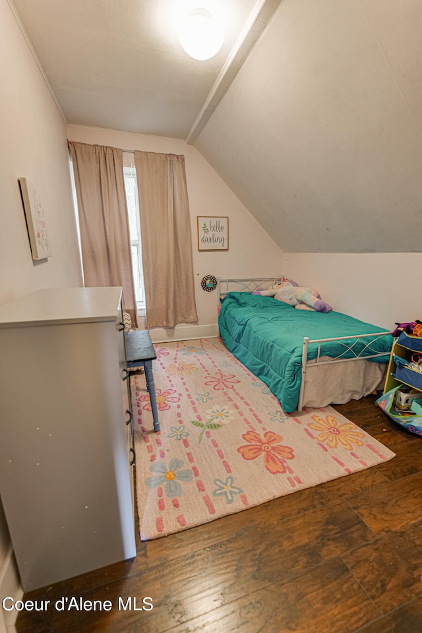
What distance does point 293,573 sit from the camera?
1.05 meters

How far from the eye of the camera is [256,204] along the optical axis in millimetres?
3383

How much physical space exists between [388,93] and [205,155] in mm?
2314

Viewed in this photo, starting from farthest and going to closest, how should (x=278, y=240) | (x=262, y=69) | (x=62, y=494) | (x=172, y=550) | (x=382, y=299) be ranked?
(x=278, y=240), (x=382, y=299), (x=262, y=69), (x=172, y=550), (x=62, y=494)

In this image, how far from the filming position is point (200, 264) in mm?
3609

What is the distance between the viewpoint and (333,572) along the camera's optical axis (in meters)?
1.05

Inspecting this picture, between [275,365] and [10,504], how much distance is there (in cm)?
181

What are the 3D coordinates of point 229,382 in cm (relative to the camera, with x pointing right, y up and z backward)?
(18, -66, -256)

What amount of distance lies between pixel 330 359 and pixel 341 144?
1.61 m

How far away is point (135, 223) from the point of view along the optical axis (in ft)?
10.7

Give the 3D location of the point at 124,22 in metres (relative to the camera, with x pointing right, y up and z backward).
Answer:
(-0.52, 1.78, -1.55)

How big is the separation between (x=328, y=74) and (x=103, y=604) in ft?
9.38

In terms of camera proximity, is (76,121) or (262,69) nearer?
(262,69)

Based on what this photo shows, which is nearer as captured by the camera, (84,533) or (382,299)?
(84,533)

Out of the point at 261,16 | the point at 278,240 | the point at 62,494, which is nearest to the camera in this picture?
the point at 62,494

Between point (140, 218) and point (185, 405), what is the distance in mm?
2327

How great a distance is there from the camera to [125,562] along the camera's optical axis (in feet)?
3.60

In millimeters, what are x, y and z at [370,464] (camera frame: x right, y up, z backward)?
(980, -907, -1565)

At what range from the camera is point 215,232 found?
3.59m

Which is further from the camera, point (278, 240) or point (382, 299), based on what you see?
point (278, 240)

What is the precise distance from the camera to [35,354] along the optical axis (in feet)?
2.75

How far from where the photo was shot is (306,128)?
1944 millimetres

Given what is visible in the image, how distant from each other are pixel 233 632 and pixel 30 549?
0.80 metres
